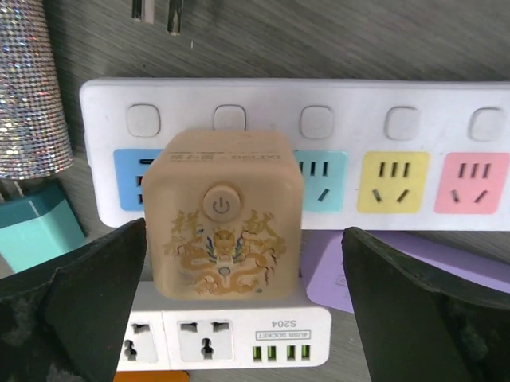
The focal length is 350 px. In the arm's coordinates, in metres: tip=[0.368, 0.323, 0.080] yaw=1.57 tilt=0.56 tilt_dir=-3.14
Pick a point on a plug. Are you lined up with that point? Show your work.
Plug: at (222, 215)
Going straight down, the gripper lands at: (242, 230)
Gap right in the picture ≈ -0.006 m
Gap up in the picture ≈ 0.018 m
Picture right, in the arm's axes = (cos(yaw), sin(yaw)) = (cos(1.57), sin(1.57)) = (0.001, 1.000)
Picture up, in the arm's axes = (-sin(yaw), cos(yaw)) = (-1.000, 0.001)
Move = gap right · picture right + gap up · picture up = -0.006 · (0.001, 1.000) + 0.018 · (-1.000, 0.001) = (-0.018, -0.006) m
Goal = tip + move = (0.368, 0.323) + (-0.018, -0.006) = (0.350, 0.317) m
Distance to move = √((-0.018)² + (-0.006)²) = 0.019 m
Lined up (within 0.02 m)? 0.019 < 0.02, so yes
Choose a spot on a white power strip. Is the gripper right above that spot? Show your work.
White power strip: at (404, 119)
Going straight down, the gripper lands at: (242, 230)
Gap right in the picture ≈ 0.077 m
Gap up in the picture ≈ 0.044 m
Picture right, in the arm's axes = (cos(yaw), sin(yaw)) = (cos(1.57), sin(1.57)) = (0.001, 1.000)
Picture up, in the arm's axes = (-sin(yaw), cos(yaw)) = (-1.000, 0.001)
Move = gap right · picture right + gap up · picture up = 0.077 · (0.001, 1.000) + 0.044 · (-1.000, 0.001) = (-0.044, 0.077) m
Goal = tip + move = (0.368, 0.323) + (-0.044, 0.077) = (0.324, 0.400) m
Distance to move = √((-0.044)² + 0.077²) = 0.089 m
Lined up (within 0.02 m)? 0.089 ≥ 0.02, so no
